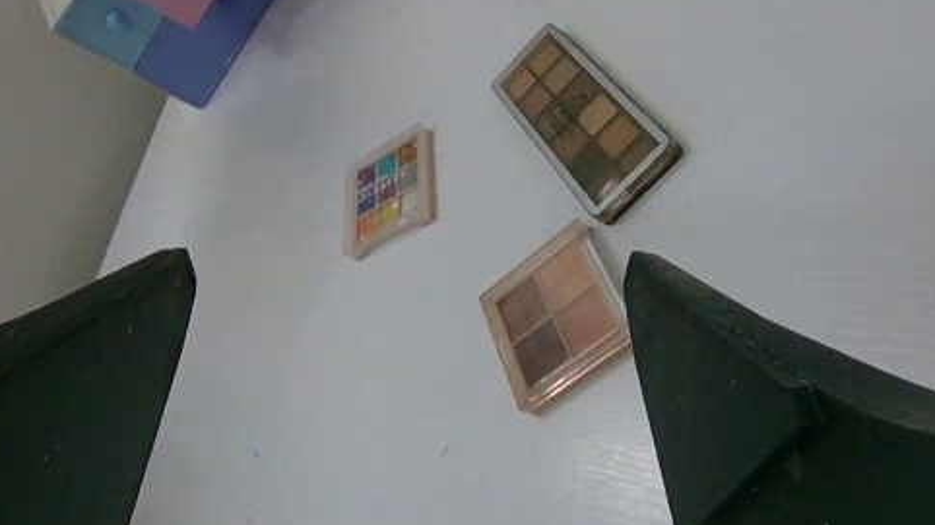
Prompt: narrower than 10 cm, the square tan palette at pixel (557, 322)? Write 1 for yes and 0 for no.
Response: 1

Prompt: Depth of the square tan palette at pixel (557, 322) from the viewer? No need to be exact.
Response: About 35 cm from the camera.

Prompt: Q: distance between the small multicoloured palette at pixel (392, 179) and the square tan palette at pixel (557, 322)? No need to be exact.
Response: It comes to 18 cm.

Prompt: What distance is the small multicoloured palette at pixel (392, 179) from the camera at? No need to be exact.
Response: Its depth is about 49 cm.

